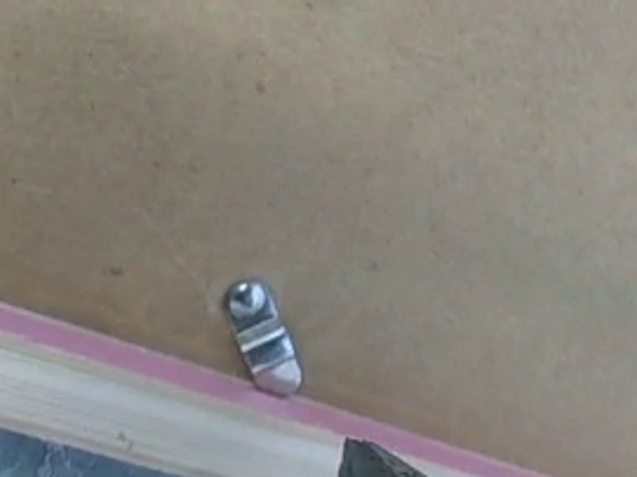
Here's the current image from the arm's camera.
Which is at less depth: the spot at (102, 41) or the spot at (276, 273)?
[A] the spot at (276, 273)
[B] the spot at (102, 41)
=> B
Give me the range from the camera to the spot at (464, 440).
[A] 191 mm
[B] 289 mm
=> A
Is the spot at (579, 273) at a shallower depth than the spot at (31, 306)?
[A] Yes
[B] No
=> B
the camera and the spot at (283, 283) more than 400 mm apart?
[A] No
[B] Yes
=> A
What's the z-distance of the spot at (233, 165) from the camera?
[A] 78 mm
[B] 304 mm
[C] 600 mm
[D] 154 mm
=> D
Give the 3D distance separating the spot at (31, 306) and the spot at (276, 273).
[A] 19 mm
[B] 9 mm
[C] 39 mm
=> C
What distance is there between the spot at (233, 165) and the spot at (283, 283)?
[A] 22 mm
[B] 40 mm
=> A
